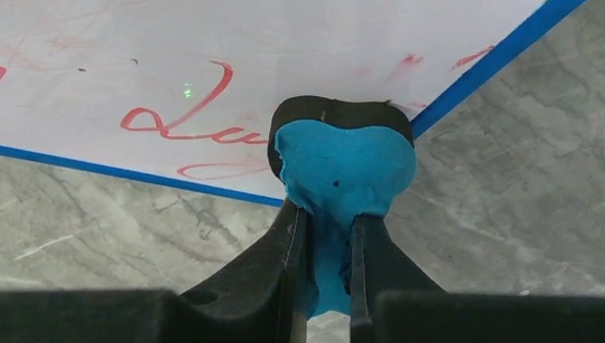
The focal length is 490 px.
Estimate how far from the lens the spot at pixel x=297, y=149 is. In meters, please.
Maybe 0.118 m.
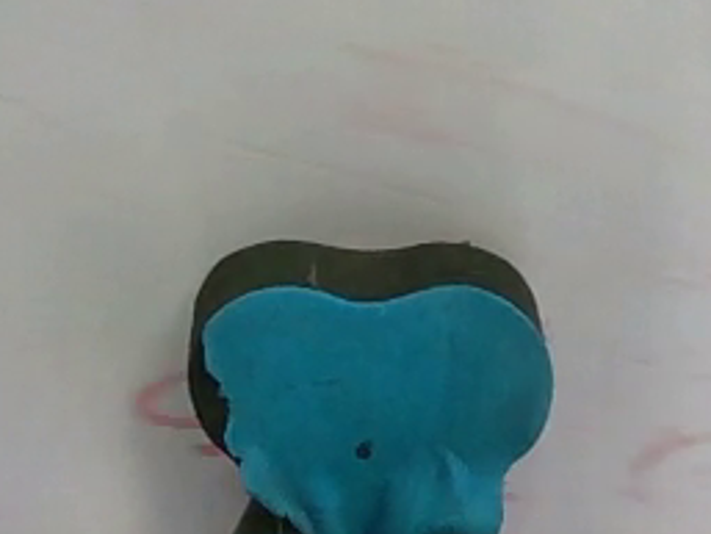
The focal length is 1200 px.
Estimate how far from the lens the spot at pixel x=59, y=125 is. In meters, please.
Maybe 0.128 m.
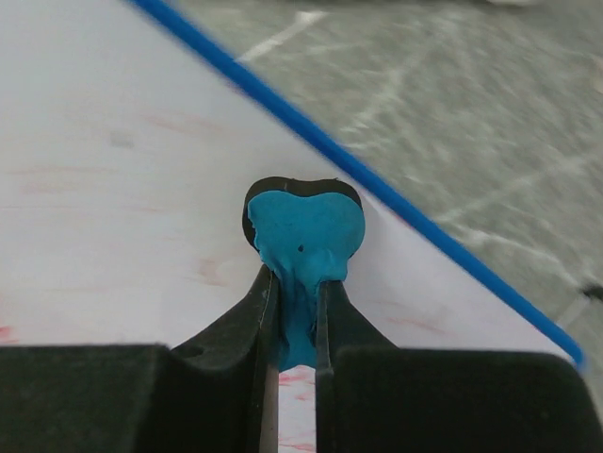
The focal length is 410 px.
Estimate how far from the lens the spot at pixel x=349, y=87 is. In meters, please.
Maybe 0.337 m.
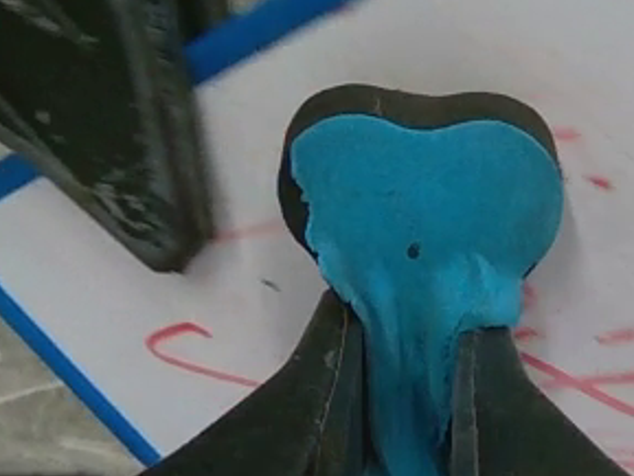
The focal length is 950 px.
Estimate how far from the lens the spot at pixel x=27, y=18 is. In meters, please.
Maybe 0.145 m.
